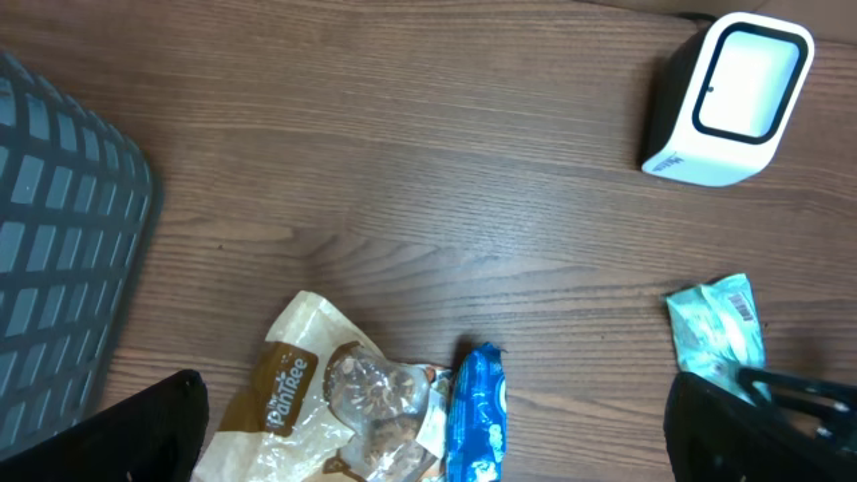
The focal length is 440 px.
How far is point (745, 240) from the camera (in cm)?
41.5
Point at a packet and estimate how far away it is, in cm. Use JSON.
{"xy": [713, 308], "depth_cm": 39.1}
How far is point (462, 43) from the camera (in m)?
0.412
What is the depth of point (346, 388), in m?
0.349
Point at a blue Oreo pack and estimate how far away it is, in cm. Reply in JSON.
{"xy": [477, 413], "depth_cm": 35.0}
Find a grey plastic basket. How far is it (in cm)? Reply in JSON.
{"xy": [78, 185], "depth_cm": 27.0}
